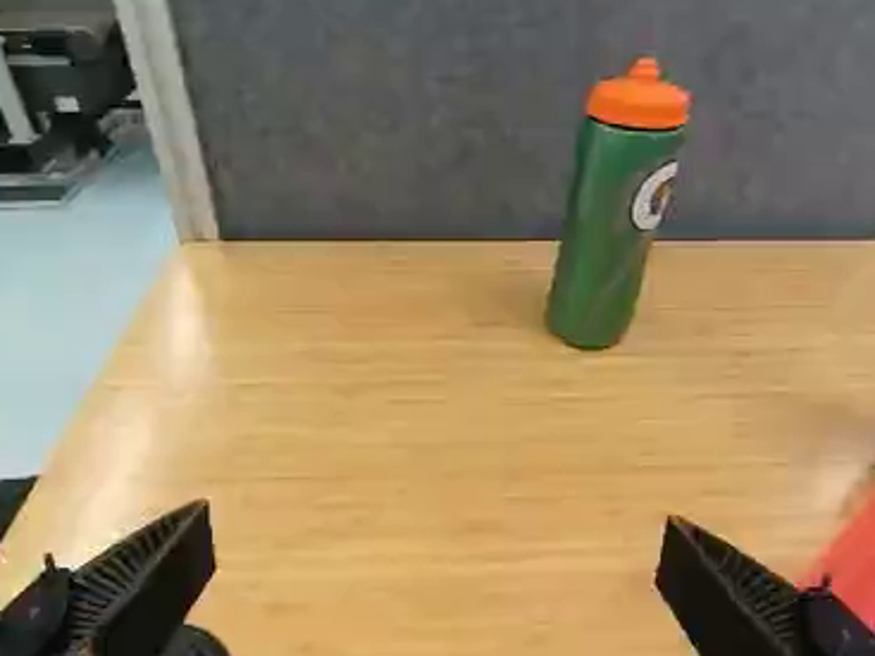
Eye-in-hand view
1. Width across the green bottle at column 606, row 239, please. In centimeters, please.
It measures about 7.4 cm.
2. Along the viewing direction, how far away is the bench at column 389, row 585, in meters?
Close to 0.326 m.
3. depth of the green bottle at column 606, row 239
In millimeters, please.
Roughly 437 mm.
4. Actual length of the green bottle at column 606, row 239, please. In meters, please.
Maybe 0.222 m.
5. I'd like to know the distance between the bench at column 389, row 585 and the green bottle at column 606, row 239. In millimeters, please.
301 mm or so.
